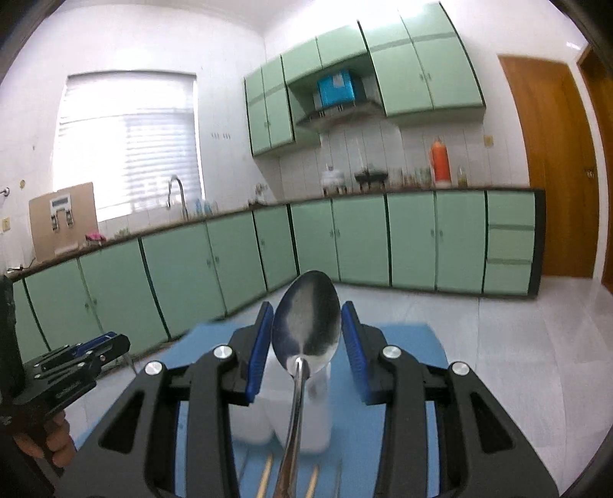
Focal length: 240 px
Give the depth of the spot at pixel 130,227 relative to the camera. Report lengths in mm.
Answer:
That's 1481 mm.
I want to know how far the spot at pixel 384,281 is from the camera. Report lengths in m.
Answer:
1.767 m from the camera.
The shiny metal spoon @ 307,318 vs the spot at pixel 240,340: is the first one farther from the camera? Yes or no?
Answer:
Yes
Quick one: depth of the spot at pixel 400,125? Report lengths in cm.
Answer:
The depth is 169.4 cm.
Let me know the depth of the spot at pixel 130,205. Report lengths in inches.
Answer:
I'd say 57.8 in.
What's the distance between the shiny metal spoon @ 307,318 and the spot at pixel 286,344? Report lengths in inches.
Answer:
Just about 0.7 in.
